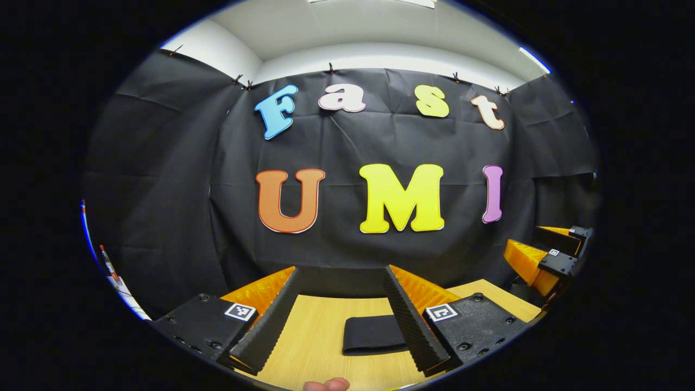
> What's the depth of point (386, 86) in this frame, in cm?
68.3 centimeters
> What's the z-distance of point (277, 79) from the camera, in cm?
77.1 centimeters
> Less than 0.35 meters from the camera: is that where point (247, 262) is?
No
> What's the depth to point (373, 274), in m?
0.623 meters
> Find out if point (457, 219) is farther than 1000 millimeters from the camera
No
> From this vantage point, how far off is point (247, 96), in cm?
77.5 centimeters
